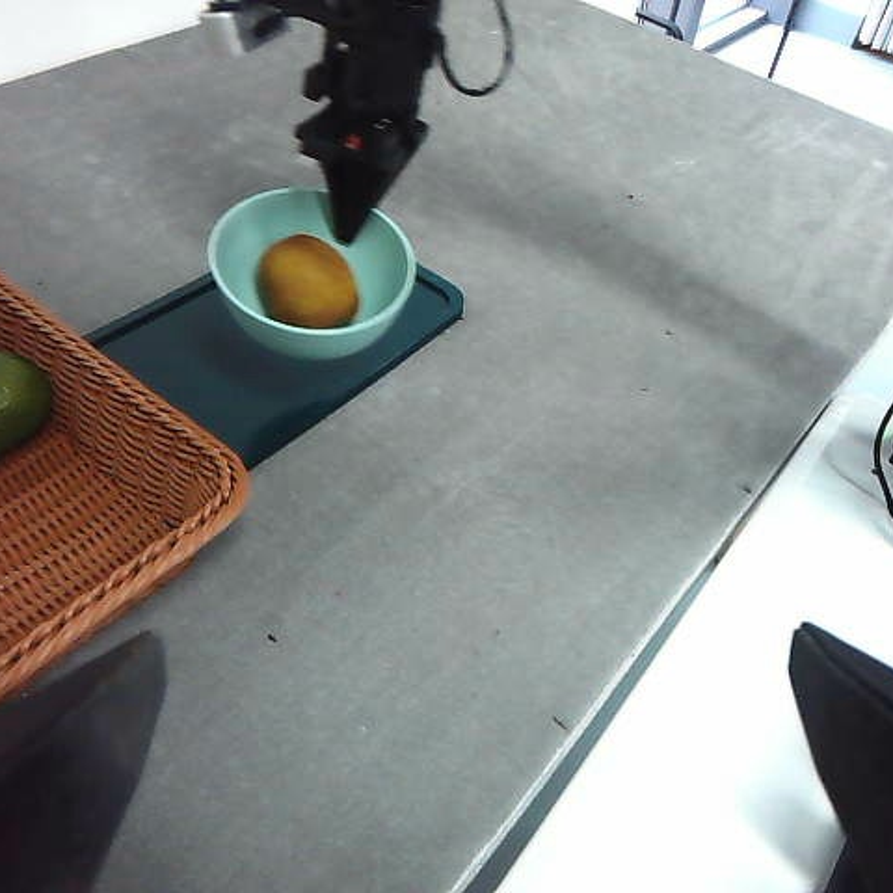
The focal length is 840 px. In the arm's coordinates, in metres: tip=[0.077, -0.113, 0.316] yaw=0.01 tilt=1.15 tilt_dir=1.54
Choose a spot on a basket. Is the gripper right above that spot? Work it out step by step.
Basket: pixel (10, 559)
Going straight down, the gripper lands: below the image
Offset right in the image: about -0.232 m
Offset up in the image: about 0.215 m
Image right, in the arm's axes = (cos(yaw), sin(yaw)) = (cos(0.01), sin(0.01)) = (1.000, 0.010)
Image up, in the arm's axes = (-sin(yaw), cos(yaw)) = (-0.010, 1.000)
Move = offset right * image right + offset up * image up = -0.232 * (1.000, 0.010) + 0.215 * (-0.010, 1.000) = (-0.234, 0.213) m
Target = tip + move = (0.077, -0.113) + (-0.234, 0.213) = (-0.157, 0.100) m
Distance to move = sqrt((-0.234)^2 + 0.213^2) = 0.316 m
Lined up (within 0.02 m)? 0.316 >= 0.02, so no
